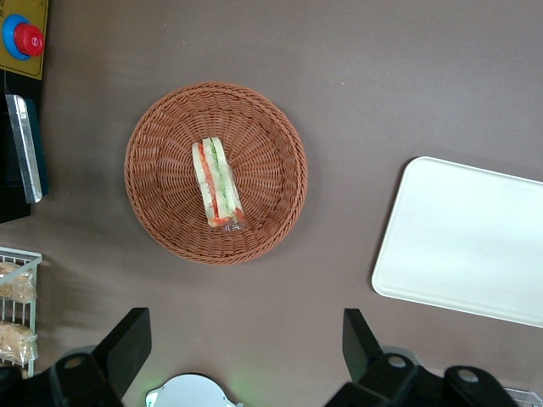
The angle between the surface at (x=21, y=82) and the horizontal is 84°.
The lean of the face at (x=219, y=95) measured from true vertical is 33°.
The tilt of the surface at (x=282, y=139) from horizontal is 61°.
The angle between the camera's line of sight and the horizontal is 78°.
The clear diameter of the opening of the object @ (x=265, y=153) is 0.274 m.
